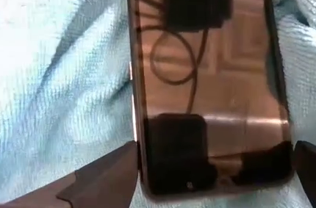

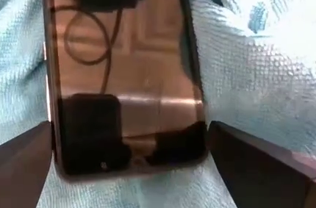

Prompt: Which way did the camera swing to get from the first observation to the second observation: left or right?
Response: right

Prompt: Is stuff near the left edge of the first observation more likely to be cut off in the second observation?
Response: yes

